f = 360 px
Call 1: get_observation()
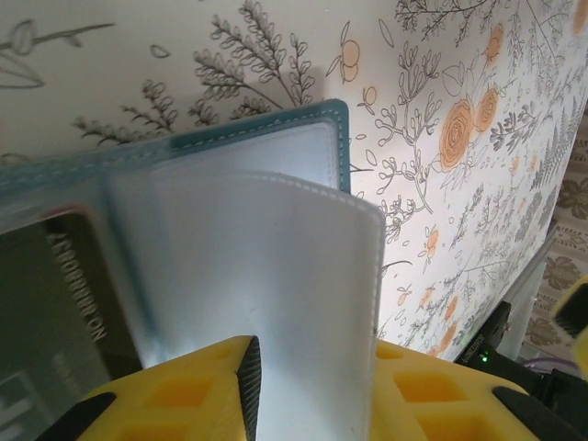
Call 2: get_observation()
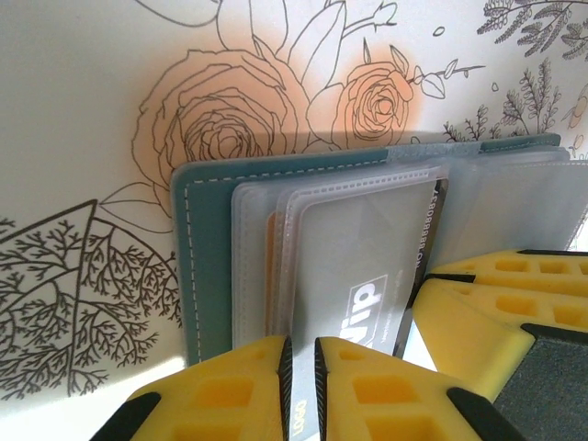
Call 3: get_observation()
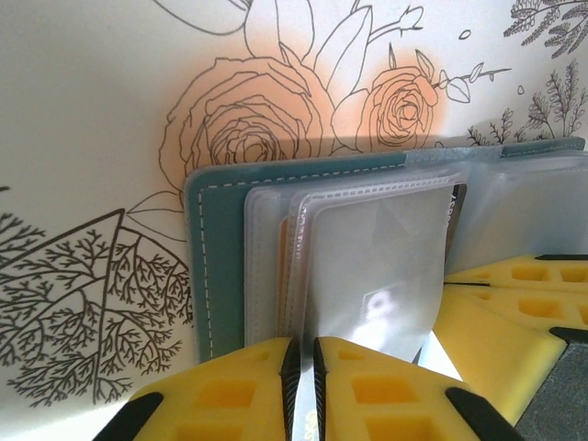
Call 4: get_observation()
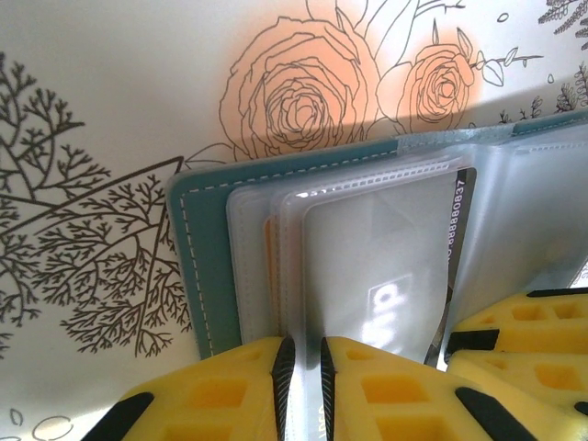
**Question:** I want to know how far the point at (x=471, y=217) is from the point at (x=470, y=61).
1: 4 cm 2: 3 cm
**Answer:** 1

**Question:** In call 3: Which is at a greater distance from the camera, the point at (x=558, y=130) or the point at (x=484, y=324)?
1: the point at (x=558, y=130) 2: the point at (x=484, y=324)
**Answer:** 1

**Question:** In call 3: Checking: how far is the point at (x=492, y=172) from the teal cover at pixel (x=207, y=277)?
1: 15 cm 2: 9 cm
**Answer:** 2

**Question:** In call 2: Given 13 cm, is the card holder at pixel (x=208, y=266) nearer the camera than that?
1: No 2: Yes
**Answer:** 2

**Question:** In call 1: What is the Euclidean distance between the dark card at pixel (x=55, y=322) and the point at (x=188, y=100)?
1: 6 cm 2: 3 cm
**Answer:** 1

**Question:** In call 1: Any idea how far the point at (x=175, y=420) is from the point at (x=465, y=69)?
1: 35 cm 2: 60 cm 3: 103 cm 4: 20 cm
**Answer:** 4

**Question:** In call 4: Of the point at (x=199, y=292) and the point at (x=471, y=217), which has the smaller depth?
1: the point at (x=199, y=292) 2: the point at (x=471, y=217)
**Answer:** 1

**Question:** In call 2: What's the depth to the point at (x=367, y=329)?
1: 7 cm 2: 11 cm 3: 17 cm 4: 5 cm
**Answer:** 2

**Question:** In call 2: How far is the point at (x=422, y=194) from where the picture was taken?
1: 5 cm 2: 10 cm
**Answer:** 2

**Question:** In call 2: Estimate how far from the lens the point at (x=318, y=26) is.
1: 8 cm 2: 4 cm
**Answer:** 1

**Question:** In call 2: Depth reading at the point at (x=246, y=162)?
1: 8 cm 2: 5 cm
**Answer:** 1

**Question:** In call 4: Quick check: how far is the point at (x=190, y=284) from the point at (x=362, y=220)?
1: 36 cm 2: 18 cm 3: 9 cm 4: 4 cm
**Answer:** 4

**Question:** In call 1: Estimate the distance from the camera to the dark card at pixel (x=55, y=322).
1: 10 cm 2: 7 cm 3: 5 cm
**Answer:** 2

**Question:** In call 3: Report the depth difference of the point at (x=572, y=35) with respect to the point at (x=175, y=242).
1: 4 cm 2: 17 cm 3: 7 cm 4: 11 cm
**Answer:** 1

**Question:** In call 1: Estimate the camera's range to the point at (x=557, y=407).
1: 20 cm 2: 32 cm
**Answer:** 2

